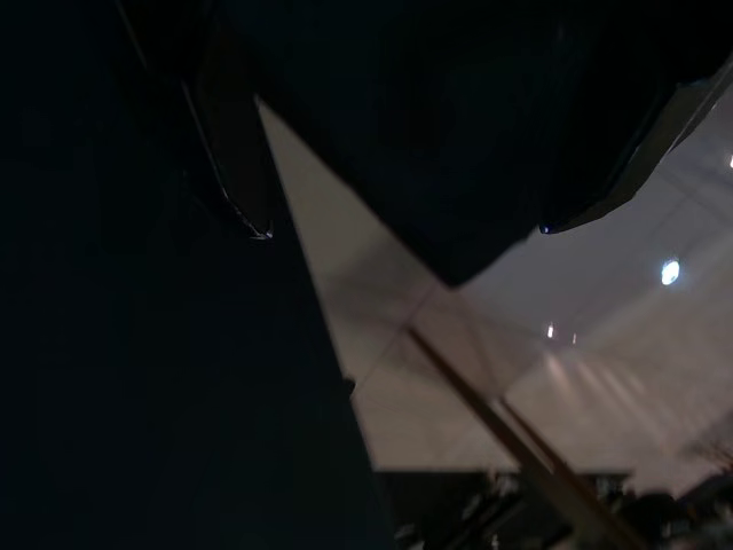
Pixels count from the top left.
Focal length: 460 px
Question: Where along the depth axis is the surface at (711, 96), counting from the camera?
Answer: Around 6.7 cm.

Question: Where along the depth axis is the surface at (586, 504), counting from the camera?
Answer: Around 85.5 cm.

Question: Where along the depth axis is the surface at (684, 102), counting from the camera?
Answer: Around 6.7 cm.

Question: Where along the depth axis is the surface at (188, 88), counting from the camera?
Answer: Around 6.6 cm.

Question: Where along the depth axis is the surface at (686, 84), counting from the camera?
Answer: Around 6.5 cm.

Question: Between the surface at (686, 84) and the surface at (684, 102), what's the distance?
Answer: Around 0.3 cm.

